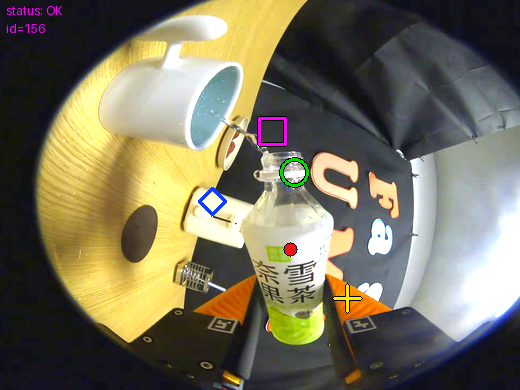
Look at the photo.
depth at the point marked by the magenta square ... 70.9 cm
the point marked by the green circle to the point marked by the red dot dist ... 4.5 cm
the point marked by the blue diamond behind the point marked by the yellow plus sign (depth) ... 26.4 cm
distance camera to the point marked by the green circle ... 9.2 cm
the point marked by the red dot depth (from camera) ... 8.3 cm
